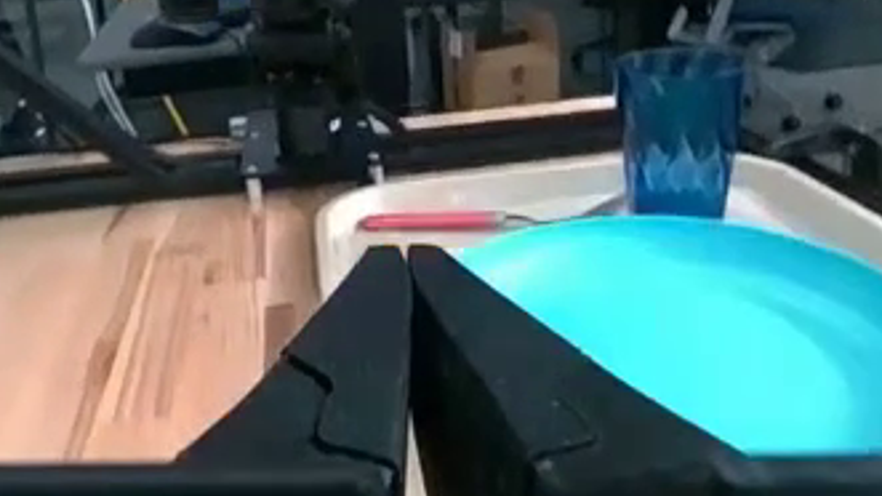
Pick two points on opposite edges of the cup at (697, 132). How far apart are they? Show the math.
Real size ≈ 7.1 cm
Edge pixels: (622, 132), (739, 132)
Apparent size = 739 - 622 = 117 px
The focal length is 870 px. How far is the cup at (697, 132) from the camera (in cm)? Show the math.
Depth = focal length × real size / apparent size = 870 × 7.1 / 117 = 52.8 cm
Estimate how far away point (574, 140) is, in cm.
78.1
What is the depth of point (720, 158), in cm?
54.5
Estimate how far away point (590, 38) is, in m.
3.55
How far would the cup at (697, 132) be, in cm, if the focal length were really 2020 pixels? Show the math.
Depth = focal length × real size / apparent size = 2020 × 7.1 / 117 = 122.6 cm
